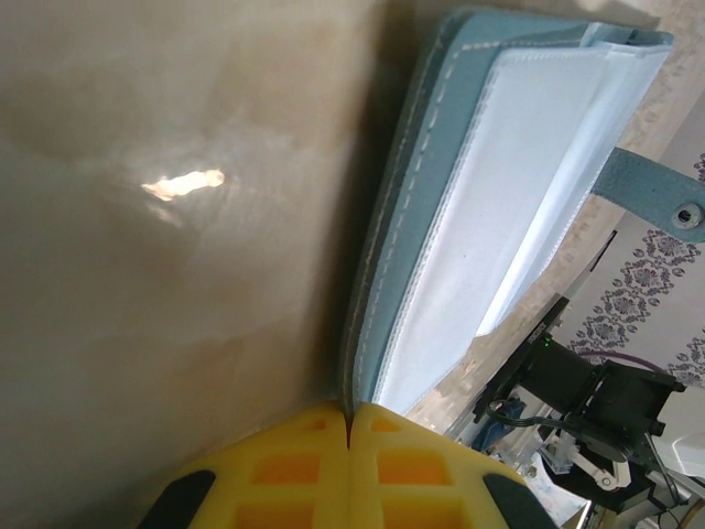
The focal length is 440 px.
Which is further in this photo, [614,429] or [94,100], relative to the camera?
[614,429]

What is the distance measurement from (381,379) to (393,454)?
2.2 centimetres

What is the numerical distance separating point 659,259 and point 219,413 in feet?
2.462

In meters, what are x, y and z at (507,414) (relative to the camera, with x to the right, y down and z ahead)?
(0.194, 0.175, 0.515)

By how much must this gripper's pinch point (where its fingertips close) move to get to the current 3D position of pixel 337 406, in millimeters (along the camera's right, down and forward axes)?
(-2, -6, -6)

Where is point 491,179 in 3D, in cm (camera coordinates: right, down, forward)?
(2.7, -1.7, 8.0)

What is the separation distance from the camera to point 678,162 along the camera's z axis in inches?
22.58

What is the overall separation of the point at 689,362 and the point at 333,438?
2.642ft

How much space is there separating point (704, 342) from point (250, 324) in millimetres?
807

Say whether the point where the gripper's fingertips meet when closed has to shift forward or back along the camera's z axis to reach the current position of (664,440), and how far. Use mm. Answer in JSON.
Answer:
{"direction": "forward", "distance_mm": 273}

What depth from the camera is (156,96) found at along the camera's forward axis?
3.4 cm

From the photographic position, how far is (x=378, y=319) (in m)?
0.075

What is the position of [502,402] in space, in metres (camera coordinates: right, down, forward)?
(0.176, 0.150, 0.481)

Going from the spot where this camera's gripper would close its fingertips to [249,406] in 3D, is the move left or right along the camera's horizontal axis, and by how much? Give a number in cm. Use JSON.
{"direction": "left", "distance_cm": 1.7}

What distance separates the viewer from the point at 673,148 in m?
0.571

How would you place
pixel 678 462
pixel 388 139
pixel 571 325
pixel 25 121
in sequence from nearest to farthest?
pixel 25 121 < pixel 388 139 < pixel 678 462 < pixel 571 325

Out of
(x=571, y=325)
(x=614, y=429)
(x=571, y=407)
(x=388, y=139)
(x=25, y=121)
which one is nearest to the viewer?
(x=25, y=121)

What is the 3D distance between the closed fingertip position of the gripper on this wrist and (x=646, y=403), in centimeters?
41.8

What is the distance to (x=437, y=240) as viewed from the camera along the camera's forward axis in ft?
0.247

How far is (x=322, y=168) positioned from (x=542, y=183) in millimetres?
80

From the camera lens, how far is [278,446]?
71 mm

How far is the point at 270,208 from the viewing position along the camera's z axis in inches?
2.03

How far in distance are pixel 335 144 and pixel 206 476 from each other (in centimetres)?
5.0

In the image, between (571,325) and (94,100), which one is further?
(571,325)

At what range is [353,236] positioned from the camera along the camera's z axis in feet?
0.225

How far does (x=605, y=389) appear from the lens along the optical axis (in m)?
0.421
